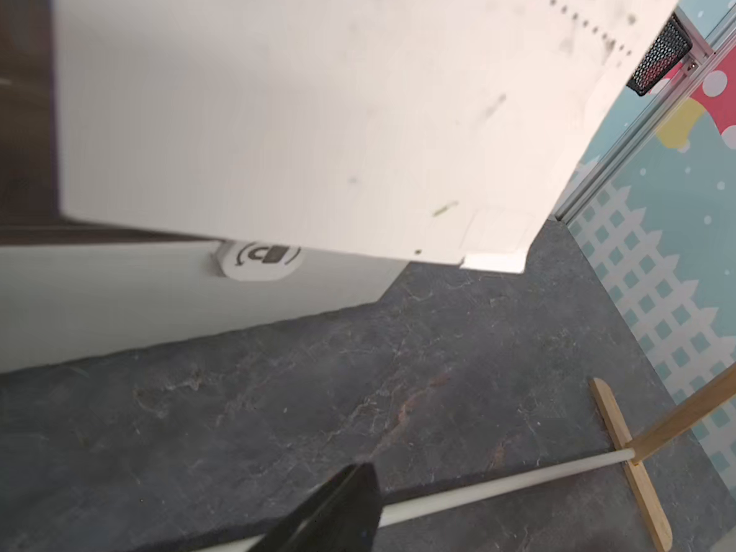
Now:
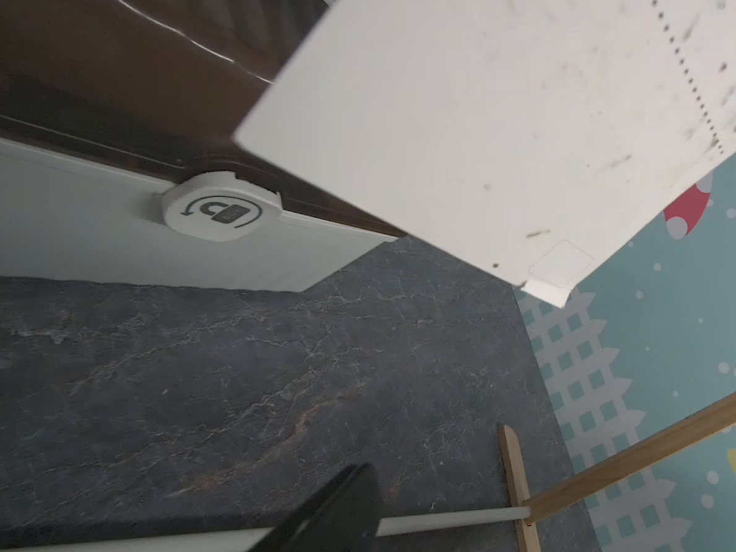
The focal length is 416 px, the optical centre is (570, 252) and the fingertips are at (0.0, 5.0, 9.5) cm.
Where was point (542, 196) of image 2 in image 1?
[419, 174]
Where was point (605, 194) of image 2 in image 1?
[496, 149]
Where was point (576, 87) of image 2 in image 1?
[384, 44]
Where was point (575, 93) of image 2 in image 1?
[388, 52]
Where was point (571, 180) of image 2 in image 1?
[442, 148]
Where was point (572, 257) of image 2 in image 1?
[504, 220]
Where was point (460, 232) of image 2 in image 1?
[354, 232]
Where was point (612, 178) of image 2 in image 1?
[497, 127]
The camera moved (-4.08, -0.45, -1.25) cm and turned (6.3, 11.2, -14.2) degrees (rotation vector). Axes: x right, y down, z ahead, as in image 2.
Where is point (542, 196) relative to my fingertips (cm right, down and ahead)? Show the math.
Match in image 1: (419, 174)
Lens distortion: small
Without the rotation = (419, 174) rotated by (-6.3, -11.2, 14.2) degrees = (345, 168)
Disparity in x = 345 - 542 = -197 px
Pixels from centre = 345 - 570 = -225 px
Depth = (focal length × move right - pixels from centre × move ahead) / disparity = (416 × (-4.08) - (-225) × (-1.25)) / (-197) = (-1697.28 - 281.25) / (-197) = -1978.53 / (-197) = 10.0 cm
Right of the camera = (x - centre x) × depth / focal length = (542 - 570) × 10.0 / 416 = -0.7 cm
Down from the camera = (y - centre y) × depth / focal length = (196 - 252) × 10.0 / 416 = -1.3 cm
From the fingertips = (right, down, depth) - fingertips = (-0.7, -1.3, 10.0) - (0.0, 5.0, 9.5) = (-0.7, -6.3, 0.5) cm
Between the fingers? no
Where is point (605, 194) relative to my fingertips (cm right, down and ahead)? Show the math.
Match in image 1: (496, 149)
Lens distortion: small
Without the rotation = (496, 149) rotated by (-6.3, -11.2, 14.2) degrees = (435, 167)
Disparity in x = 435 - 605 = -170 px
Pixels from centre = 435 - 570 = -135 px
Depth = (focal length × move right - pixels from centre × move ahead) / disparity = (416 × (-4.08) - (-135) × (-1.25)) / (-170) = (-1697.28 - 168.75) / (-170) = -1866.03 / (-170) = 11.0 cm
Right of the camera = (x - centre x) × depth / focal length = (605 - 570) × 11.0 / 416 = 0.9 cm
Down from the camera = (y - centre y) × depth / focal length = (194 - 252) × 11.0 / 416 = -1.5 cm
From the fingertips = (right, down, depth) - fingertips = (0.9, -1.5, 11.0) - (0.0, 5.0, 9.5) = (0.9, -6.5, 1.5) cm
Between the fingers? no
